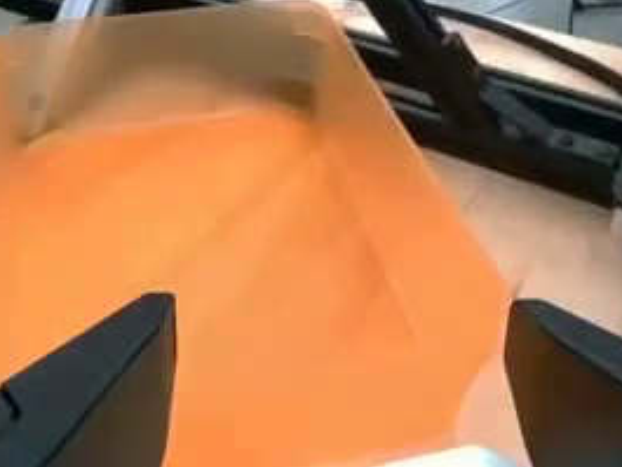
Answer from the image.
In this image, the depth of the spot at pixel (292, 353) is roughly 32 cm.
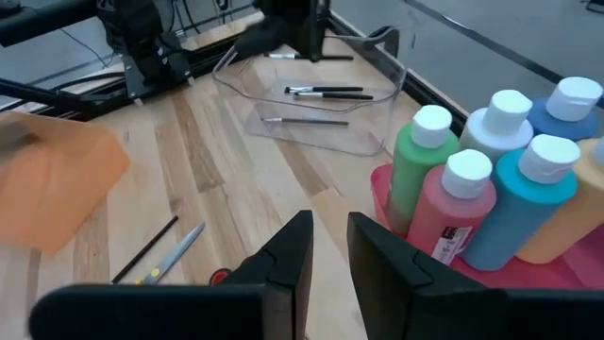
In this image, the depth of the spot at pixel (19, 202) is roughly 48 cm.
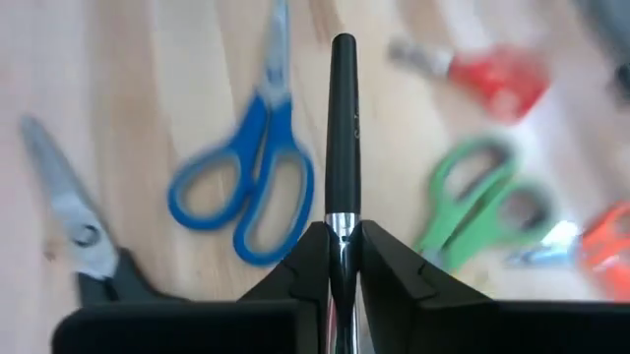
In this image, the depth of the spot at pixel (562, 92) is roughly 26 cm.
